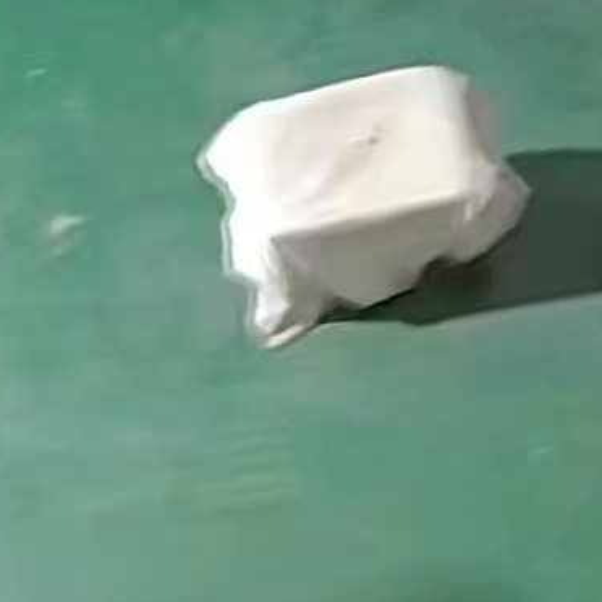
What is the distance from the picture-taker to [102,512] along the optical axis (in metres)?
1.361

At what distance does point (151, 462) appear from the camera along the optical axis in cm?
139.4

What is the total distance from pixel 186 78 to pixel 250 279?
38.4 cm

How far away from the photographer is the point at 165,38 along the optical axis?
177.4 cm

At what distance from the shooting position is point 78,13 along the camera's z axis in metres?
1.799

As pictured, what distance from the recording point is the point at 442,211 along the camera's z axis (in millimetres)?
1336

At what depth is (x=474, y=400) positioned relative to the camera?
4.550 ft

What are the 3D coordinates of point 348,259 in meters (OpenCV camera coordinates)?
(0.051, -0.044, 1.365)

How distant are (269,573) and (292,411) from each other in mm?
192

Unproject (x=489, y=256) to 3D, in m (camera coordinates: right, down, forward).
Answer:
(0.214, -0.050, 1.453)

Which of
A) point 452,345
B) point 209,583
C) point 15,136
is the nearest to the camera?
point 209,583

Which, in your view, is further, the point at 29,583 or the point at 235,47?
the point at 235,47

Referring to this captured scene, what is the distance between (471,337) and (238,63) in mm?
549

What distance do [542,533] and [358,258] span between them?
0.343m

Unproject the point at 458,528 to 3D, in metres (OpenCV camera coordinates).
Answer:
(0.159, 0.228, 1.289)

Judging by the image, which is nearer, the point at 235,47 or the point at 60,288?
the point at 60,288

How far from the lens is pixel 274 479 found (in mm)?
1377

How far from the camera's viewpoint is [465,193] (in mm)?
1330

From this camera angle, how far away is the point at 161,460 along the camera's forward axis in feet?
4.575

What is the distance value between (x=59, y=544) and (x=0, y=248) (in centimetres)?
40.3

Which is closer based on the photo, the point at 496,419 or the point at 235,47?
the point at 496,419

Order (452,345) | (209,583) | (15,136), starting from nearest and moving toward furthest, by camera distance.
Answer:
(209,583) → (452,345) → (15,136)

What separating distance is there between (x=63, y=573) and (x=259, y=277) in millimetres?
378
